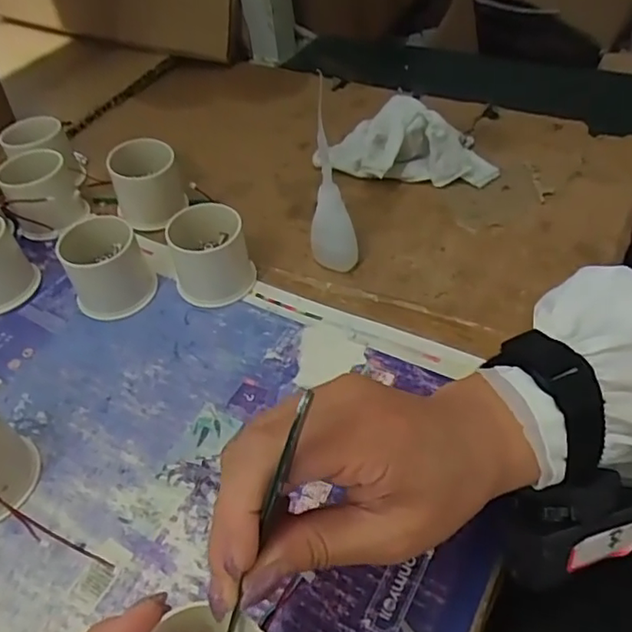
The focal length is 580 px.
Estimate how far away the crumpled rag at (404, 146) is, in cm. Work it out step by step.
Edges: (328, 151), (499, 173)
Actual span ≈ 14.3 cm
Span in the image = √((499 - 328)² + (173 - 151)²) = 172 px
Depth = focal length · actual span / span in the image = 580 · 14.3 / 172 = 48.2 cm
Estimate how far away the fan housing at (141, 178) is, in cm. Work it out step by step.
Edges: (136, 138), (158, 230)
Actual span ≈ 7.5 cm
Span in the image = √((158 - 136)² + (230 - 138)²) = 95 px
Depth = focal length · actual span / span in the image = 580 · 7.5 / 95 = 45.8 cm
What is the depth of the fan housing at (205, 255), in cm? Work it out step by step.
Edges: (198, 204), (223, 306)
Actual span ≈ 7.4 cm
Span in the image = √((223 - 198)² + (306 - 204)²) = 105 px
Depth = focal length · actual span / span in the image = 580 · 7.4 / 105 = 40.9 cm
